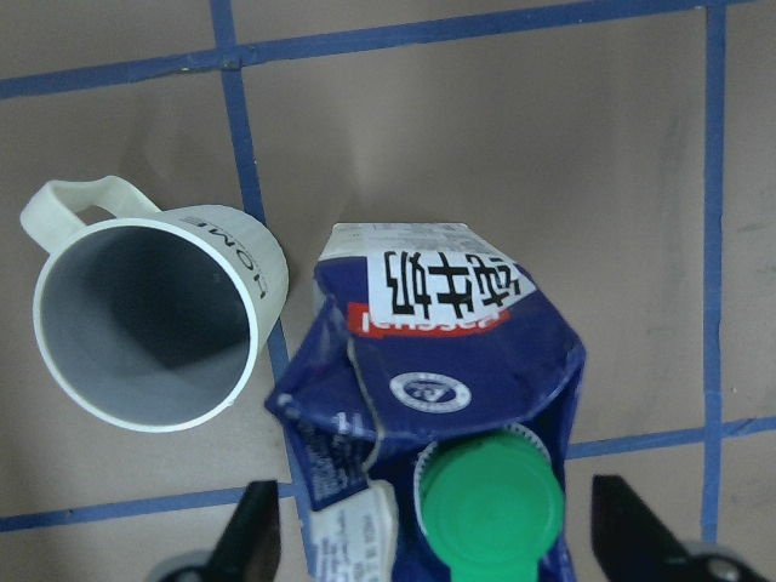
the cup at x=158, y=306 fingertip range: 19.6 cm
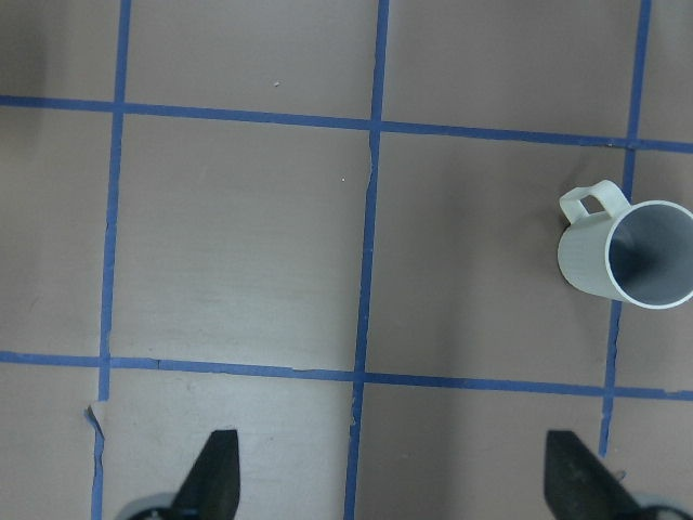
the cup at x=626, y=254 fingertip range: 40.8 cm
